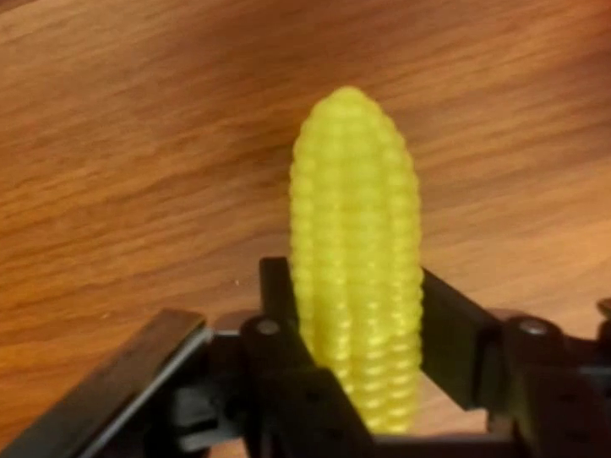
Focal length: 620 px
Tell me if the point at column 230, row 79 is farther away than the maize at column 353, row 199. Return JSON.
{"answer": true}
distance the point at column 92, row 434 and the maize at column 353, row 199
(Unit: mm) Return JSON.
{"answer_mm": 74}
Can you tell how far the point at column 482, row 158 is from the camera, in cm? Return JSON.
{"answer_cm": 19.5}
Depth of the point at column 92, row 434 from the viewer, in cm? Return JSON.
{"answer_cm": 9.0}
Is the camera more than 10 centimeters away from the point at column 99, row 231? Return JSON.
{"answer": true}
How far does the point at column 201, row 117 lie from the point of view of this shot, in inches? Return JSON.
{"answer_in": 7.2}
